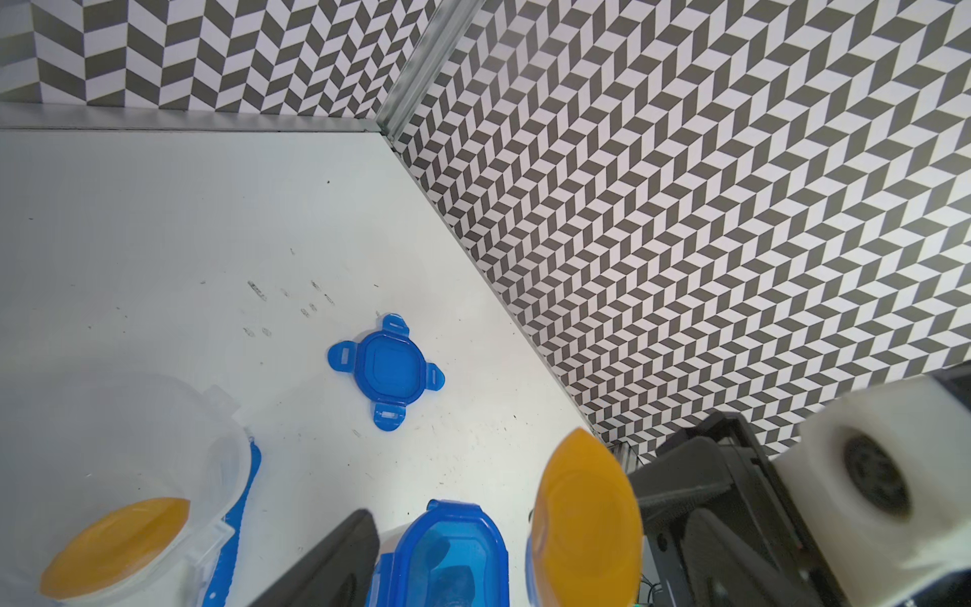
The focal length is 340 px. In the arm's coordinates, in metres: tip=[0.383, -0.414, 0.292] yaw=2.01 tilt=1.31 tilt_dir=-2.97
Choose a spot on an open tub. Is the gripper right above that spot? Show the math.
Open tub: at (121, 462)
Going straight down, the gripper lands at: (251, 596)
Error right in the image ≈ -0.104 m
Error up in the image ≈ 0.060 m
Image right, in the arm's axes = (cos(yaw), sin(yaw)) = (cos(2.01), sin(2.01)) = (-0.425, 0.905)
Image up, in the arm's axes = (-sin(yaw), cos(yaw)) = (-0.905, -0.425)
Move = error right × image right + error up × image up = -0.104 × (-0.425, 0.905) + 0.060 × (-0.905, -0.425) = (-0.010, -0.120) m
Target = tip + move = (0.383, -0.414) + (-0.010, -0.120) = (0.373, -0.534) m
Length of the move = √((-0.010)² + (-0.120)²) = 0.120 m
Lined up (within 0.02 m)? 0.120 ≥ 0.02, so no
